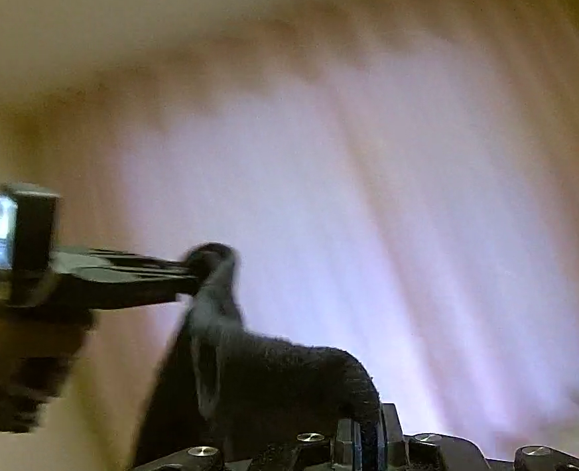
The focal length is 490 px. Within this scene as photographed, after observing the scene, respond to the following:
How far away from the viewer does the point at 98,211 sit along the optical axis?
2058 mm

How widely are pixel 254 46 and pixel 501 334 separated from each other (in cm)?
160.3

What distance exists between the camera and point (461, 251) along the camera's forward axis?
1.855 metres

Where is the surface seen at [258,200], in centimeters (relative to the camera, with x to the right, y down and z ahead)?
(-12.5, -13.9, 197.3)

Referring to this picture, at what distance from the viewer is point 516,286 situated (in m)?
1.805

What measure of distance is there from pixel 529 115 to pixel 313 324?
127.1 centimetres

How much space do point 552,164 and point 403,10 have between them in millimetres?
943

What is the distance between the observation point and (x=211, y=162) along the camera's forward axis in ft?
6.632

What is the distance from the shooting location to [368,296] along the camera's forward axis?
186.5cm

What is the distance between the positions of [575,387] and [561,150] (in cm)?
100.7

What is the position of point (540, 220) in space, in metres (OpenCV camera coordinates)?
(1.013, -0.081, 1.838)

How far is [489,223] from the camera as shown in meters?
1.860

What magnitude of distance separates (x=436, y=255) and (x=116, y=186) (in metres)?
1.366

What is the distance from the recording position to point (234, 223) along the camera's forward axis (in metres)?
1.971

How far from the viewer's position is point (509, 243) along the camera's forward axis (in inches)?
72.37

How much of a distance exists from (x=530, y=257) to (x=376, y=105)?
887mm

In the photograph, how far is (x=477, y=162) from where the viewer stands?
1.904m

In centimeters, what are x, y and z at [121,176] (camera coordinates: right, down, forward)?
(-73.0, -26.5, 206.3)
